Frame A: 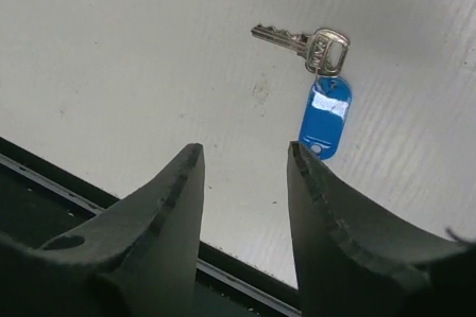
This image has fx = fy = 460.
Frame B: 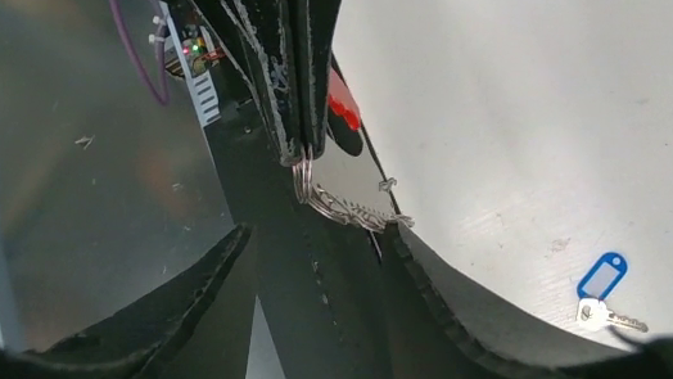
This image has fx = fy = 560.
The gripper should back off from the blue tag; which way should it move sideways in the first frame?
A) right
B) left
B
